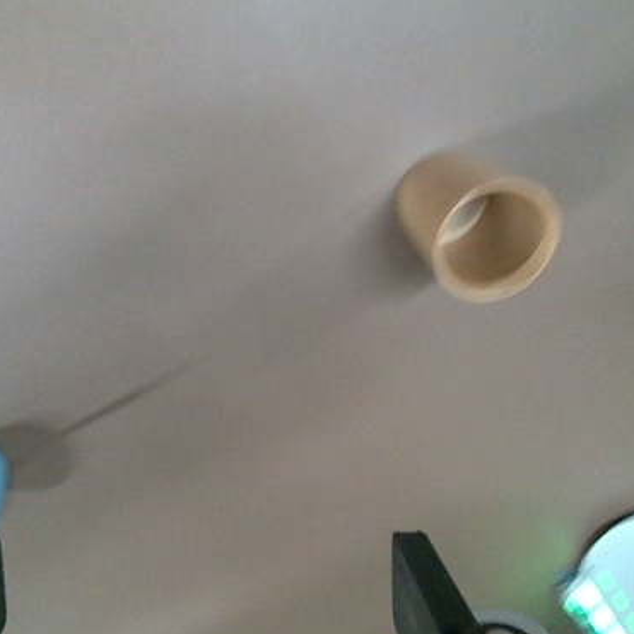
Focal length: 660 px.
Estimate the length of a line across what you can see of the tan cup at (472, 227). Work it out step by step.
Physical size ≈ 8.7 cm
Opposite edges: (448, 289), (495, 170)
Size in the image = sqrt((495 - 448)^2 + (289 - 170)^2) = 128 px
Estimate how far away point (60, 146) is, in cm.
53.6
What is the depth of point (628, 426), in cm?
63.7
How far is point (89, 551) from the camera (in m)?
0.70
